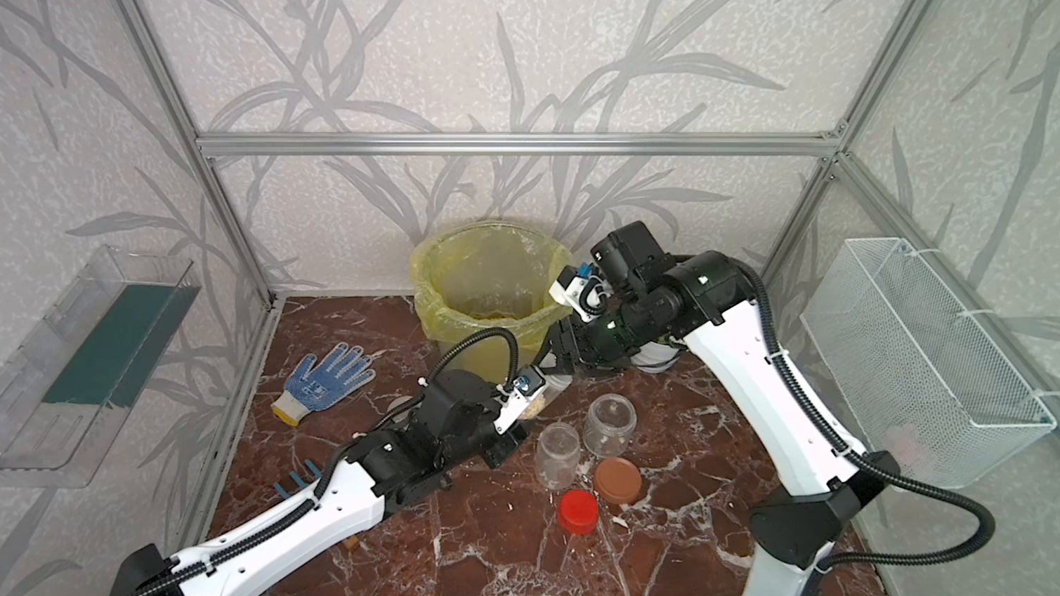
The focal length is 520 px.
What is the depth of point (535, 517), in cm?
89.6
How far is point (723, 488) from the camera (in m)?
0.93
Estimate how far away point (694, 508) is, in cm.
90.4
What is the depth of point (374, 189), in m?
1.06
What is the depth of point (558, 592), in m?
0.82
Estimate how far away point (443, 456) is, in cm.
58.8
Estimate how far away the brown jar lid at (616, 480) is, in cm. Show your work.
Edges: (598, 462), (634, 499)
True size ≈ 8.7 cm
Size in the image = √((634 − 598)² + (499 − 462)²) = 52 px
Distance = focal length × true size ÷ size in the image = 520 × 8.7 ÷ 52 = 87.0 cm
